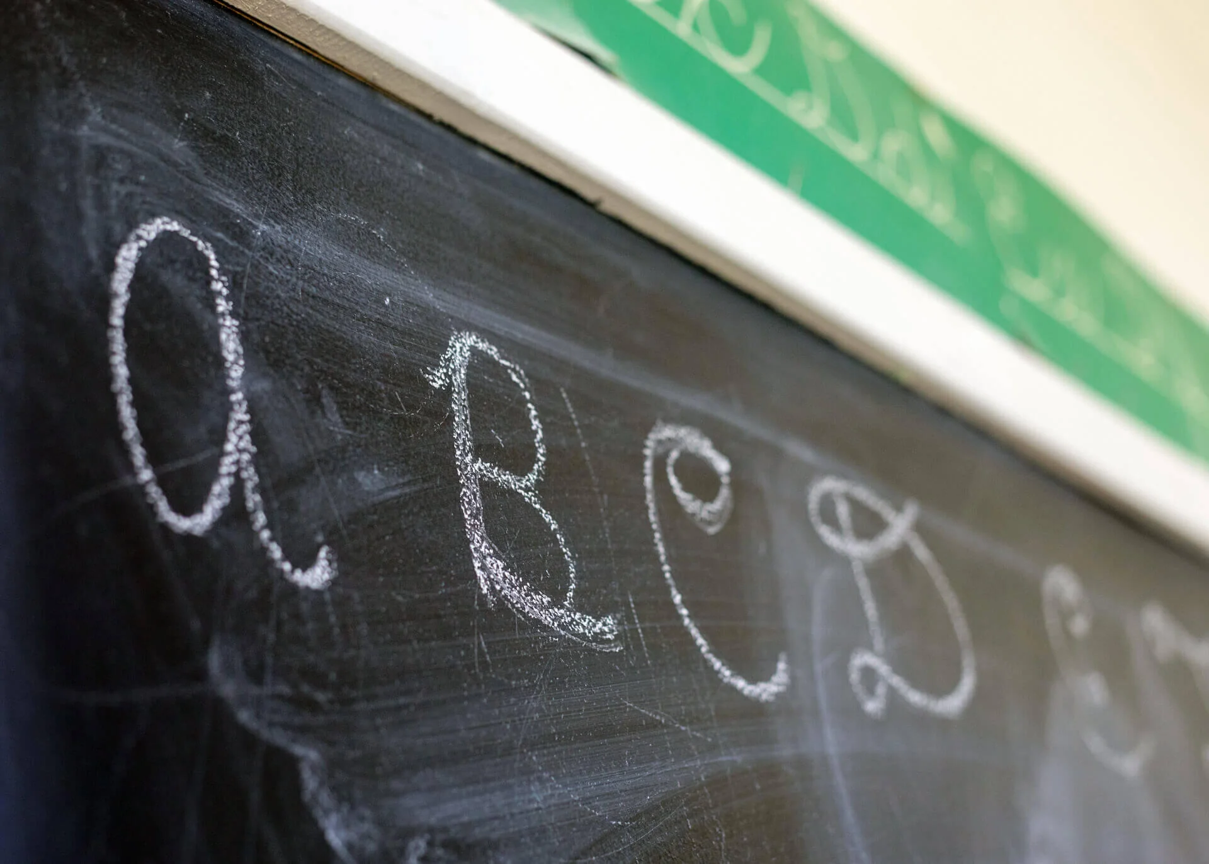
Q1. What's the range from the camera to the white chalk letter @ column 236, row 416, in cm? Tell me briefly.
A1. Somewhere near 43.8 centimeters.

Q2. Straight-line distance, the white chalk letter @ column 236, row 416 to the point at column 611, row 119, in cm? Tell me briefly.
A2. It's about 22.9 centimeters.

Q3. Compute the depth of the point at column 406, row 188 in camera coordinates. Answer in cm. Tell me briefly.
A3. The camera is 52.1 centimeters from the point at column 406, row 188.

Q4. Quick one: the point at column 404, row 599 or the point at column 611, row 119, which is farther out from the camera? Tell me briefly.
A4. Looks like the point at column 611, row 119.

